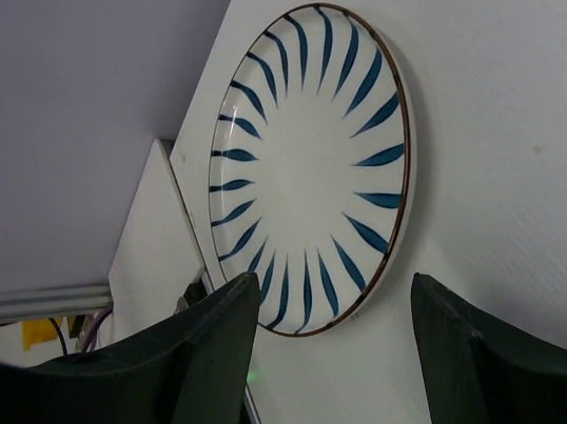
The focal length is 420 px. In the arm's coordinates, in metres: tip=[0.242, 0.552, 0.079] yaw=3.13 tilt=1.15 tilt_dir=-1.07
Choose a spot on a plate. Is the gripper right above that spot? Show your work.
Plate: pixel (312, 162)
Spot straight below the gripper: (441, 272)
Offset right in the image ≈ -0.085 m
Offset up in the image ≈ 0.064 m
Image right, in the arm's axes = (cos(yaw), sin(yaw)) = (cos(3.13), sin(3.13)) = (-1.000, 0.012)
Image up, in the arm's axes = (-sin(yaw), cos(yaw)) = (-0.012, -1.000)
Move = offset right × image right + offset up × image up = -0.085 × (-1.000, 0.012) + 0.064 × (-0.012, -1.000) = (0.084, -0.065) m
Target = tip + move = (0.242, 0.552) + (0.084, -0.065) = (0.326, 0.487) m
Distance to move = √(0.084² + (-0.065)²) = 0.106 m
Lined up (within 0.02 m)? 0.106 ≥ 0.02, so no
